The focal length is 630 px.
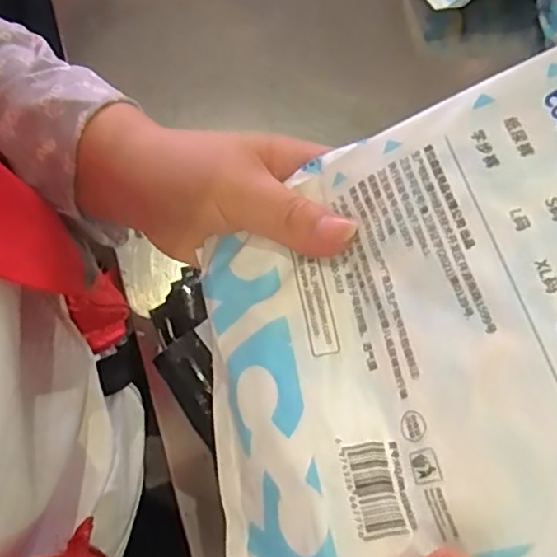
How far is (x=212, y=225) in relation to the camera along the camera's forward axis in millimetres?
288

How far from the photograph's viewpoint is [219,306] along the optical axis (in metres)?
0.286

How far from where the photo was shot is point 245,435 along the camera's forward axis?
0.264 metres

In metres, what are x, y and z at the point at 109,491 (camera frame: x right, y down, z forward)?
(-0.120, 0.149, 0.453)

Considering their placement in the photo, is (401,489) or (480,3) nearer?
(401,489)

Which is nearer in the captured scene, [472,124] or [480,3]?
[472,124]

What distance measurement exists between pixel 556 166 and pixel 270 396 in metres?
0.138

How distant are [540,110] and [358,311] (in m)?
0.104

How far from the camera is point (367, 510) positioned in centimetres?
22.6

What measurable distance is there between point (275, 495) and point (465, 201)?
0.431 feet

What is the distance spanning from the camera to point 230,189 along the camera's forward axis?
275mm

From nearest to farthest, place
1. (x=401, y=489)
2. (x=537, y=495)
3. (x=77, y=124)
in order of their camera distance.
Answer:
(x=537, y=495) < (x=401, y=489) < (x=77, y=124)

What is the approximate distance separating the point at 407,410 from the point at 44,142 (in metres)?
0.230

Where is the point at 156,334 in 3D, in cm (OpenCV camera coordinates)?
(-11.2, 5.1, 57.6)

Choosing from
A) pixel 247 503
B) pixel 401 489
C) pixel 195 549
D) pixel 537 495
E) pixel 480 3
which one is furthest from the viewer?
pixel 480 3

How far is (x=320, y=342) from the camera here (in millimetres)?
256

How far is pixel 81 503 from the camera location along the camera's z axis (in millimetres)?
389

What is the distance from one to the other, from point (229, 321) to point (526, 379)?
124 mm

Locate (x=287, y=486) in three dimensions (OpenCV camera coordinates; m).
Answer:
(0.002, 0.076, 0.242)

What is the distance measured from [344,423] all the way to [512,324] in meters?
0.069

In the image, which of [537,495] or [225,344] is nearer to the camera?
[537,495]

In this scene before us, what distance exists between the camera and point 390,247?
254 millimetres

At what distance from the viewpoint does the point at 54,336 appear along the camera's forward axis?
0.390 metres
